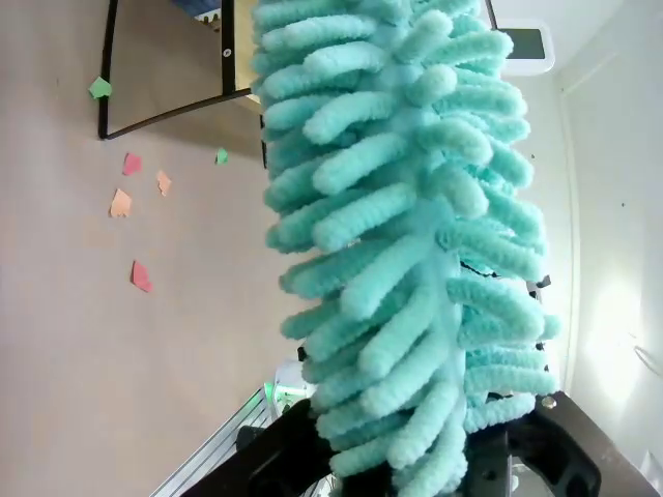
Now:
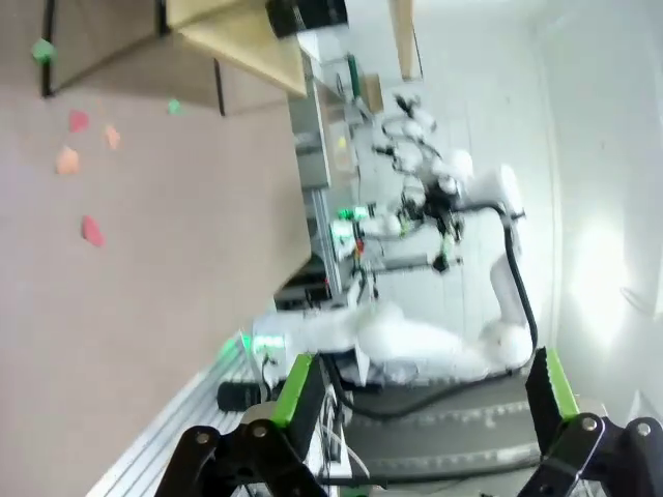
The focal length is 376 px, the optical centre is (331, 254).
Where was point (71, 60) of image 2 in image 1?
[129, 102]
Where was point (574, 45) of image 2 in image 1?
[599, 103]
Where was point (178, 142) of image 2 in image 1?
[224, 192]
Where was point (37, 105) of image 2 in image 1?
[94, 145]
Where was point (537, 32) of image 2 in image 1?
[563, 90]
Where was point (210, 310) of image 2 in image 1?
[242, 358]
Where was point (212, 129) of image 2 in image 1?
[255, 181]
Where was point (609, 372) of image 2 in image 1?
[620, 431]
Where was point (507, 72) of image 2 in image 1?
[532, 130]
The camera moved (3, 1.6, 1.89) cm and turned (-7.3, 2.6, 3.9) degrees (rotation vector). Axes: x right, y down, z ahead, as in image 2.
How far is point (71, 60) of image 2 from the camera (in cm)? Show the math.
Match in image 1: (129, 102)
Lens distortion: too large to triangulate
Depth ≈ 29.6 cm
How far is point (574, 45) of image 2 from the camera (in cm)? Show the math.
Match in image 1: (599, 103)
Lens distortion: too large to triangulate
Depth ≈ 206.9 cm
